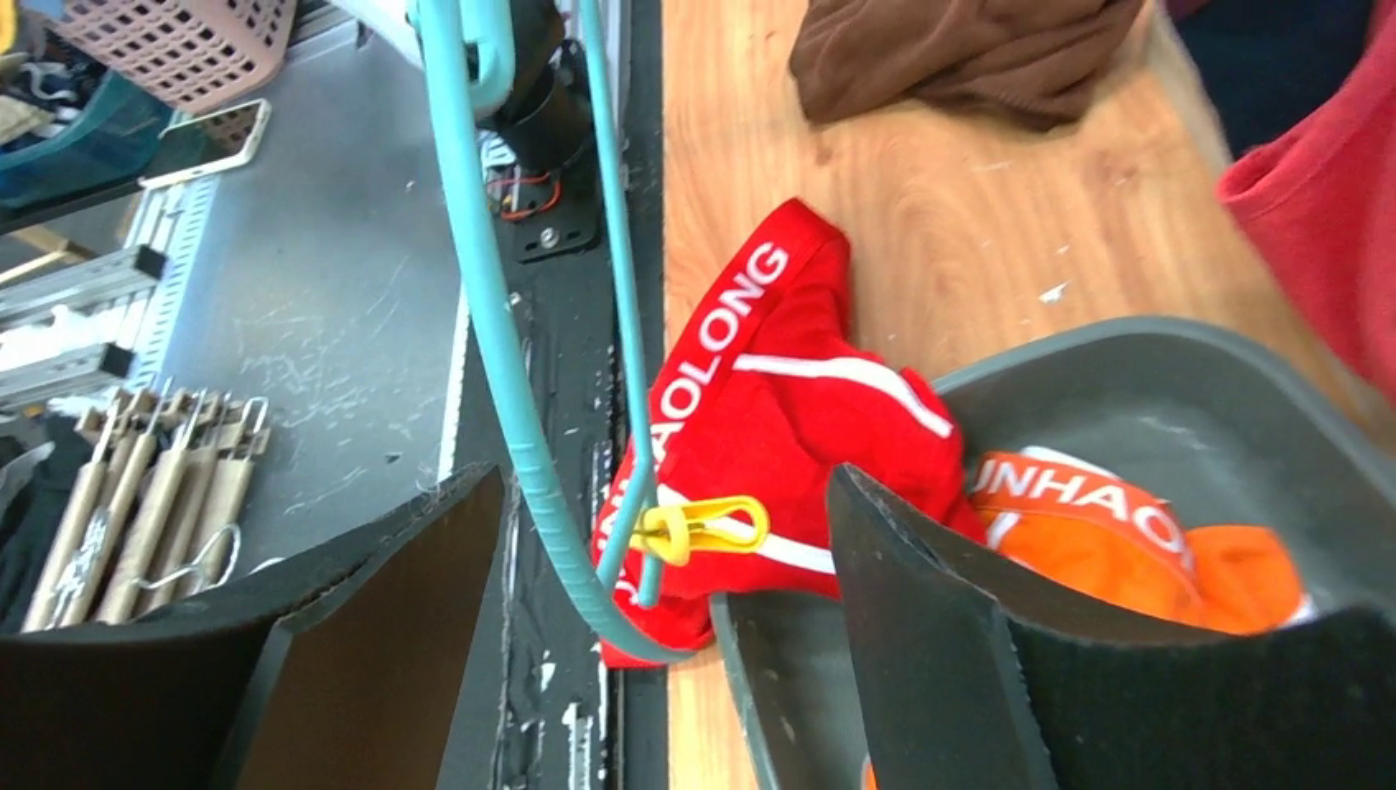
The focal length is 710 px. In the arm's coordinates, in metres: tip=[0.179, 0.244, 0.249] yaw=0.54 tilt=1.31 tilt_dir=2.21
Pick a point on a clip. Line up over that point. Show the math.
Clip: pixel (685, 527)
Spot straight below the gripper: (839, 617)
Offset right in the image ≈ -0.019 m
Offset up in the image ≈ 0.007 m
Image right, in the arm's axes = (cos(yaw), sin(yaw)) = (cos(0.54), sin(0.54)) = (0.858, 0.514)
Image up, in the arm's axes = (-sin(yaw), cos(yaw)) = (-0.514, 0.858)
Move = offset right × image right + offset up × image up = -0.019 × (0.858, 0.514) + 0.007 × (-0.514, 0.858) = (-0.020, -0.004) m
Goal = tip + move = (0.179, 0.244) + (-0.020, -0.004) = (0.159, 0.240) m
Distance to move = √((-0.020)² + (-0.004)²) = 0.02040 m
Lined up before the move (within 0.02 m)? 0.02040 ≥ 0.02, so no
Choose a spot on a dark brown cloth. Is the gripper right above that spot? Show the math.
Dark brown cloth: pixel (1009, 56)
Spot straight below the gripper: (839, 617)
Offset right in the image ≈ 0.129 m
Offset up in the image ≈ 0.304 m
Image right, in the arm's axes = (cos(yaw), sin(yaw)) = (cos(0.54), sin(0.54)) = (0.858, 0.514)
Image up, in the arm's axes = (-sin(yaw), cos(yaw)) = (-0.514, 0.858)
Move = offset right × image right + offset up × image up = 0.129 × (0.858, 0.514) + 0.304 × (-0.514, 0.858) = (-0.046, 0.327) m
Goal = tip + move = (0.179, 0.244) + (-0.046, 0.327) = (0.133, 0.571) m
Distance to move = √((-0.046)² + 0.327²) = 0.330 m
Lined up (within 0.02 m)? 0.330 ≥ 0.02, so no
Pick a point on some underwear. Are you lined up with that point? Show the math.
Underwear: pixel (777, 404)
Spot straight below the gripper: (839, 617)
Offset right in the image ≈ -0.014 m
Offset up in the image ≈ 0.093 m
Image right, in the arm's axes = (cos(yaw), sin(yaw)) = (cos(0.54), sin(0.54)) = (0.858, 0.514)
Image up, in the arm's axes = (-sin(yaw), cos(yaw)) = (-0.514, 0.858)
Move = offset right × image right + offset up × image up = -0.014 × (0.858, 0.514) + 0.093 × (-0.514, 0.858) = (-0.060, 0.073) m
Goal = tip + move = (0.179, 0.244) + (-0.060, 0.073) = (0.119, 0.317) m
Distance to move = √((-0.060)² + 0.073²) = 0.094 m
Lined up (within 0.02 m)? 0.094 ≥ 0.02, so no
